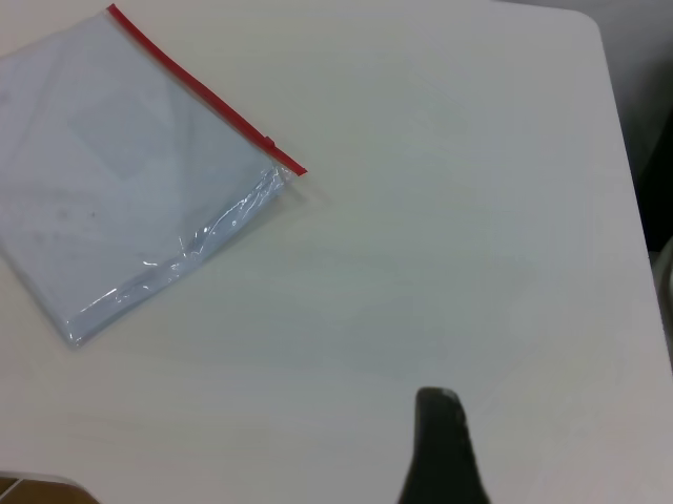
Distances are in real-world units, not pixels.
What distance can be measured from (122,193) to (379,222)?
22.3 centimetres

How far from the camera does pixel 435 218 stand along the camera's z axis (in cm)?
56.3

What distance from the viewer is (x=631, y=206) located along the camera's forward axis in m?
0.590

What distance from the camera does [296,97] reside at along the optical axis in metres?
0.626

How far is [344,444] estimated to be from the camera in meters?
0.458

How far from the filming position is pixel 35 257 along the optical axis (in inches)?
20.40

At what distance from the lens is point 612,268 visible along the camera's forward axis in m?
0.553

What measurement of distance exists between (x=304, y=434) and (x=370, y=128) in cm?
29.8

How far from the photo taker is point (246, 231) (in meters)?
0.544

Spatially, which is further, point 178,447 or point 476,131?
point 476,131

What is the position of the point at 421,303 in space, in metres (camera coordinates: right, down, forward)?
(0.073, 0.038, 0.519)

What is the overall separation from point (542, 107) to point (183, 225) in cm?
37.0

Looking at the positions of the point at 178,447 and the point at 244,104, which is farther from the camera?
the point at 244,104

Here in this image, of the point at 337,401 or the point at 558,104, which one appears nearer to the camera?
the point at 337,401

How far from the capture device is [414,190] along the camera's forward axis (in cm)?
57.7

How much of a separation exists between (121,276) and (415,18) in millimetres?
421

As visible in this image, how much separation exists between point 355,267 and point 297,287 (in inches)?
2.07

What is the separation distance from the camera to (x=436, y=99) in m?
0.637

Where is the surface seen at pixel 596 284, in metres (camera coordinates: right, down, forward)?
(0.224, 0.022, 0.543)

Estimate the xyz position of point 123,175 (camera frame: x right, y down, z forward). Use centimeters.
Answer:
(-18.2, -7.2, 56.4)

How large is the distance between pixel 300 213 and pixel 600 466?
30.5 centimetres
